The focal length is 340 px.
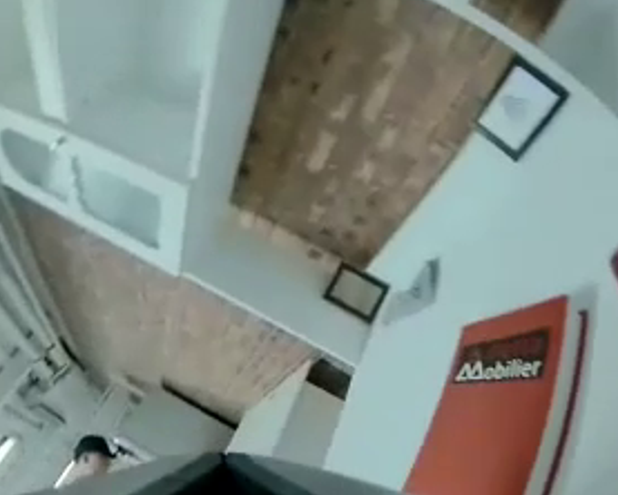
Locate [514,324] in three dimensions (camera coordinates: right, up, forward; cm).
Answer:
(23.3, -7.9, 35.9)

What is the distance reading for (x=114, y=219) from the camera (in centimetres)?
74.3

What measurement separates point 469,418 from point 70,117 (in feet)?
2.797

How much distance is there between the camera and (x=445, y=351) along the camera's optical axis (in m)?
0.524

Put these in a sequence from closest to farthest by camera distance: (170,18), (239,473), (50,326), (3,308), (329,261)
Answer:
1. (239,473)
2. (170,18)
3. (329,261)
4. (3,308)
5. (50,326)

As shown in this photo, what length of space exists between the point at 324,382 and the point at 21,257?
2029mm

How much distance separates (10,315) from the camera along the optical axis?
178.6 cm

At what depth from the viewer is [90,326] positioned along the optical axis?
2269mm

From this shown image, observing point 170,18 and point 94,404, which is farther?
point 94,404

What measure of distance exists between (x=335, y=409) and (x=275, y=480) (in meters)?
1.380

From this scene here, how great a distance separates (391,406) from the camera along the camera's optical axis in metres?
0.566

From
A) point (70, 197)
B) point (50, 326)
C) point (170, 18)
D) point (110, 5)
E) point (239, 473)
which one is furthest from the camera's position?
point (50, 326)

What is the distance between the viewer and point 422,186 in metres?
0.817

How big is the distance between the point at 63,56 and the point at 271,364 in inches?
59.04

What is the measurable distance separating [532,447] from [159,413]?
2.729 metres

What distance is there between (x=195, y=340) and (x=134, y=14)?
60.68 inches

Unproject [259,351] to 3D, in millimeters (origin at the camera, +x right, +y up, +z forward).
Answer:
(-227, -498, 1562)

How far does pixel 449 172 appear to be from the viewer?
699 millimetres

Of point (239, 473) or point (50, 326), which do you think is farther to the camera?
point (50, 326)

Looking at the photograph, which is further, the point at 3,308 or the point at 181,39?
the point at 3,308

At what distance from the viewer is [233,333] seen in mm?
1544

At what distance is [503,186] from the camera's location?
62.0 cm

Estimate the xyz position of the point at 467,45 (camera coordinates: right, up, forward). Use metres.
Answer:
(0.309, 0.382, 0.601)
